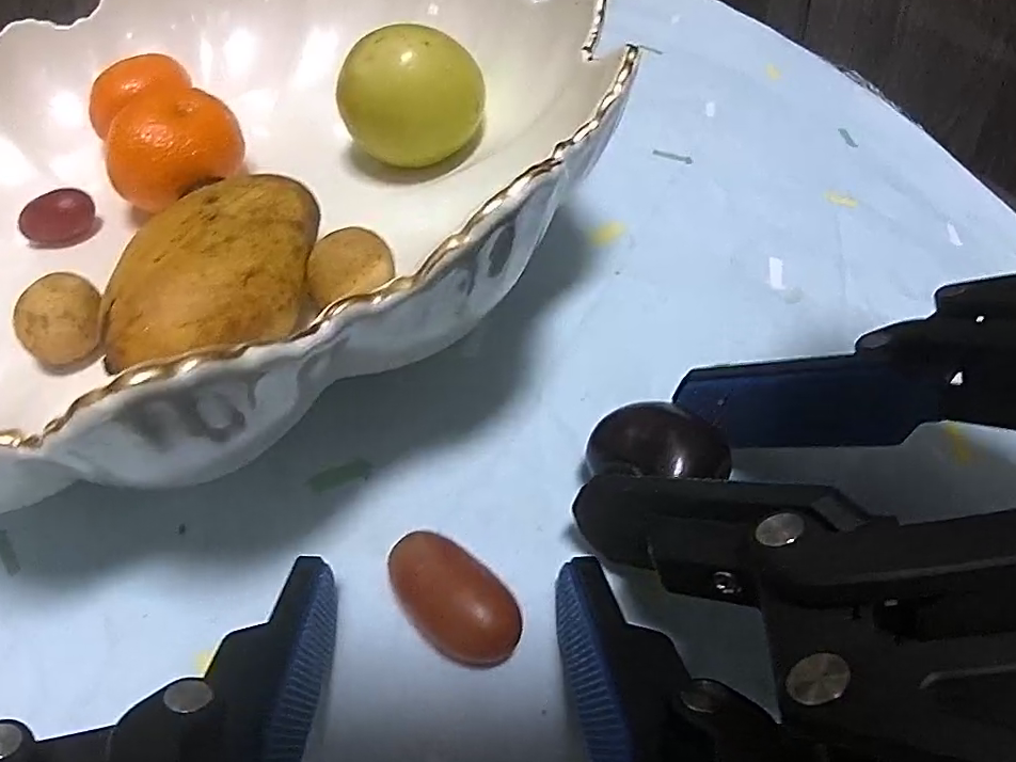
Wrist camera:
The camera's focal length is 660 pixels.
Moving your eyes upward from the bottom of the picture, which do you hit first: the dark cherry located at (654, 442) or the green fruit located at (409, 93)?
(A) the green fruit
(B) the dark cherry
B
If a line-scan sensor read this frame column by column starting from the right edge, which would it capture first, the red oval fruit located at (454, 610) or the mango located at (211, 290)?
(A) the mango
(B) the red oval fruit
B
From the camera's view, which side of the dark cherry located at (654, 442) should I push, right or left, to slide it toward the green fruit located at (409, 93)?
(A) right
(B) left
A
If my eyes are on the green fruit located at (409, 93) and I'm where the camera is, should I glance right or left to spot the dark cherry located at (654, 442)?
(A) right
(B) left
A
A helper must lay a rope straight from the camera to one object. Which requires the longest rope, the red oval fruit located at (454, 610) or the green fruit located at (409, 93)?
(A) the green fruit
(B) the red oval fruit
A
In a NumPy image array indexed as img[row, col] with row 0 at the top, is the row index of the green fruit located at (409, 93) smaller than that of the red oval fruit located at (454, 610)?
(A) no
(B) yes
B
